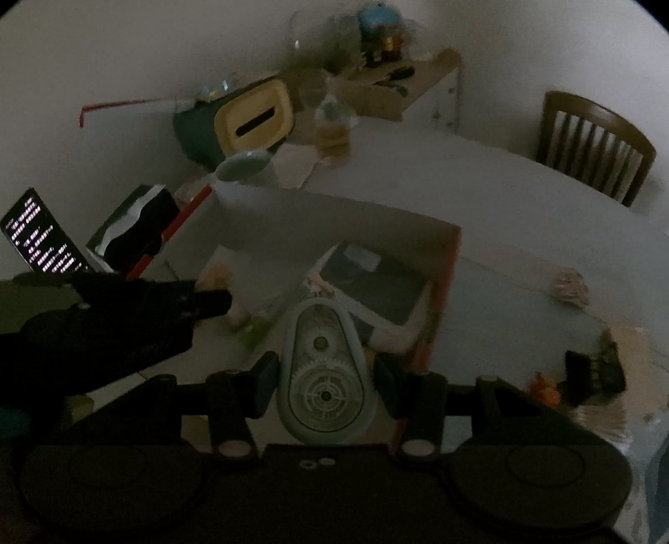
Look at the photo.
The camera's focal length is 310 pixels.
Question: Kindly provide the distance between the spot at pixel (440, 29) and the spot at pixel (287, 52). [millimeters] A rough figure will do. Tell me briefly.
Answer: Around 633 mm.

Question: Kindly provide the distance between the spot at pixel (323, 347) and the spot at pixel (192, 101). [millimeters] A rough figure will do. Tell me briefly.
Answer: Around 523 mm.

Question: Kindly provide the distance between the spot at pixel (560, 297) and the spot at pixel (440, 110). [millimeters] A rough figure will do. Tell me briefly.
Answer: Around 754 mm.

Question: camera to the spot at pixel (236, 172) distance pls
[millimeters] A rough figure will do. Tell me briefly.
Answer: Close to 426 mm.

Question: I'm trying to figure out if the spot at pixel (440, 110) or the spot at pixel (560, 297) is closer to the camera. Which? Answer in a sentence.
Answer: The spot at pixel (560, 297) is nearer the lens.

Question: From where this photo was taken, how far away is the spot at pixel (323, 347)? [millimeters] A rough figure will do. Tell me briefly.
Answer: Close to 143 mm.

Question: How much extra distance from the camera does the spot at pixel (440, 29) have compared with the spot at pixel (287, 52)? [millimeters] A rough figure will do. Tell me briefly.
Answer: Just about 174 mm.

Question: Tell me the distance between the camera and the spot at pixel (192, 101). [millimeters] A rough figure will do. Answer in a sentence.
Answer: The depth is 446 mm.

